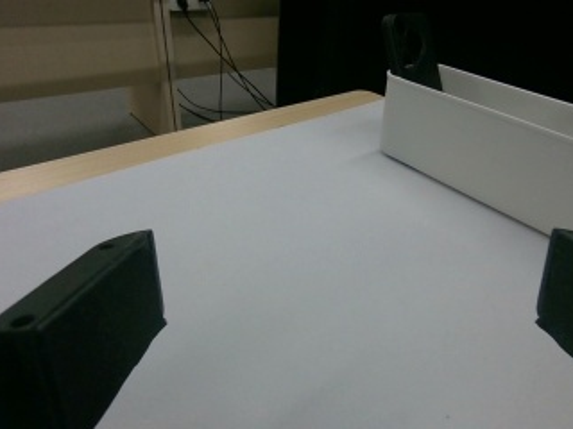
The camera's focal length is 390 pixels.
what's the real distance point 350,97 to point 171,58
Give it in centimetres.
Around 121.0 centimetres.
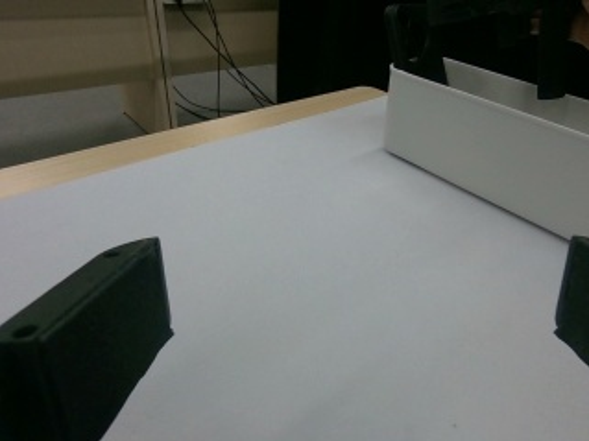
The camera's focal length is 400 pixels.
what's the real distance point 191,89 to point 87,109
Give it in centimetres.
Around 52.5 centimetres.
